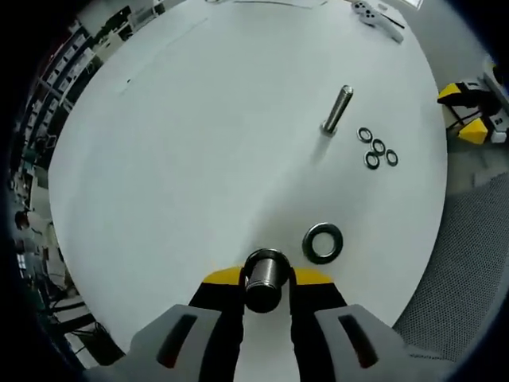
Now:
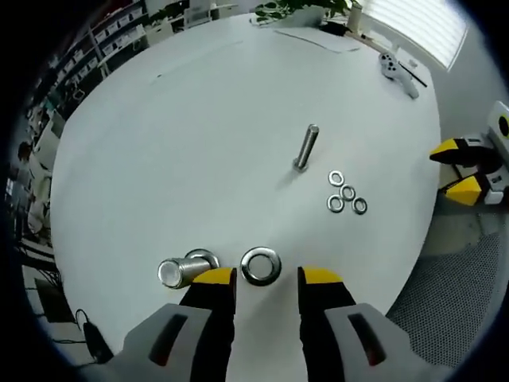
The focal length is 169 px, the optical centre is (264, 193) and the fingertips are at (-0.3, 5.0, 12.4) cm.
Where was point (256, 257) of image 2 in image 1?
[316, 235]
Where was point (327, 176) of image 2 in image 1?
[356, 134]
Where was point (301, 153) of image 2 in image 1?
[332, 117]
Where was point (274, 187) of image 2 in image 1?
[309, 156]
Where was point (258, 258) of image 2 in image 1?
[319, 235]
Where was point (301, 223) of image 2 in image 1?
[348, 187]
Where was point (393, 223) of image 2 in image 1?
[420, 169]
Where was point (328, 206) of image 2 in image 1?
[366, 163]
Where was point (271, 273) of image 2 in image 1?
[333, 248]
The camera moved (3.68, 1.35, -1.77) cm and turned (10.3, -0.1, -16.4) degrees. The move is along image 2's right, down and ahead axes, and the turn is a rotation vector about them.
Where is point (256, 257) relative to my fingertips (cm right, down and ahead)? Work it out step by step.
In image 1: (316, 235)
Lens distortion: small
Corrected for the turn = (316, 235) rotated by (-10.3, 0.1, 16.4) degrees = (301, 283)
Parallax in x = 301 - 256 = 45 px
Pixels from centre = 301 - 264 = 37 px
Depth = (focal length · move right - pixels from centre · move ahead) / parallax = (169 · 3.68 - 37 · (-1.77)) / 45 = (621.92 - (-65.49)) / 45 = 687.41 / 45 = 15.3 cm
Right of the camera ≈ -0.7 cm
Down from the camera ≈ 6.1 cm
Offset = (right, down, depth) - fingertips = (-0.7, 6.1, 15.3) - (-0.3, 5.0, 12.4) = (-0.4, 1.1, 2.9) cm
If I closed now, would that point be between the fingertips? no
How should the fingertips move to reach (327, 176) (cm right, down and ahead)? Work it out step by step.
In image 1: (356, 134)
Lens distortion: too large to triangulate
Depth by eye ≈ 17.3 cm
Right of the camera ≈ 6.8 cm
Down from the camera ≈ -1.9 cm
Offset = (right, down, depth) - fingertips = (6.8, -1.9, 17.3) - (-0.3, 5.0, 12.4) = (7.1, -6.9, 4.9) cm
If I closed now, would that point be between the fingertips? no
